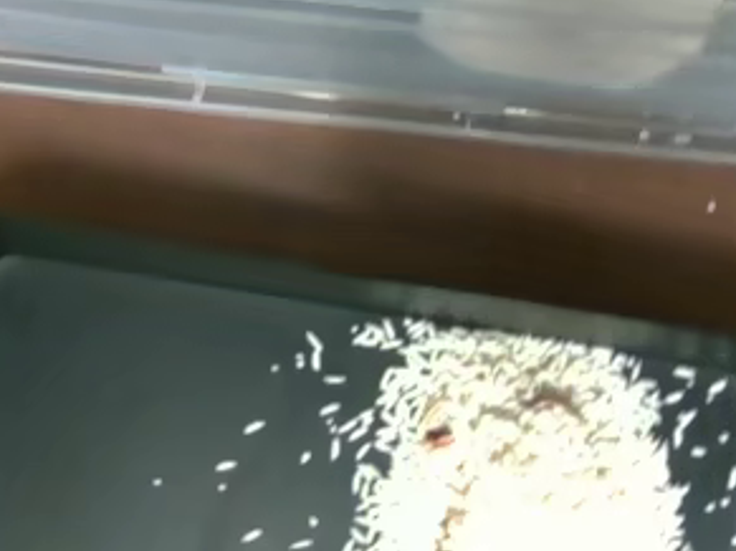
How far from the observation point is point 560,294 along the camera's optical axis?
0.830 feet

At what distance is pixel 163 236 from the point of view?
259mm

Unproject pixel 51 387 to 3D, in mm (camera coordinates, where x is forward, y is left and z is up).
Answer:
(256, 97, -35)

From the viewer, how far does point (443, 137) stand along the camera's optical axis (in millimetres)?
257

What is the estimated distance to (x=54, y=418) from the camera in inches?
10.05

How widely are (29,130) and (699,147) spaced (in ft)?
0.683

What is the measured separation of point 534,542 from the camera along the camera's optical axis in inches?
9.50

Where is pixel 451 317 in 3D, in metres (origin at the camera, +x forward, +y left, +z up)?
(0.248, -0.026, -0.013)

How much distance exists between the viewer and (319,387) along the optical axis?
0.252 m

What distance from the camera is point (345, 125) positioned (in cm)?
25.8

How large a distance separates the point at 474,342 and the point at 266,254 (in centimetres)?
6.9

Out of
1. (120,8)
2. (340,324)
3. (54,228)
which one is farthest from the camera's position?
(340,324)

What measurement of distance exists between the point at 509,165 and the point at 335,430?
9.8cm

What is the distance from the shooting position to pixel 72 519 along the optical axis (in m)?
0.253

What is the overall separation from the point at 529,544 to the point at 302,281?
0.342 ft

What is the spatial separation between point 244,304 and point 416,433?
6.6 cm

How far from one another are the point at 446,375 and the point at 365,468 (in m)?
0.038

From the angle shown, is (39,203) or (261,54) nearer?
(261,54)

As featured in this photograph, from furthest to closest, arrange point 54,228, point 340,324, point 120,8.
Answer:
point 340,324
point 54,228
point 120,8

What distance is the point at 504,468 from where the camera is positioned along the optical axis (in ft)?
0.795

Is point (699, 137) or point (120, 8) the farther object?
point (699, 137)

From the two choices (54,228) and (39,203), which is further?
(39,203)

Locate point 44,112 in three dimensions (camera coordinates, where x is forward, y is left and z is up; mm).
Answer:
(264, 100, 50)
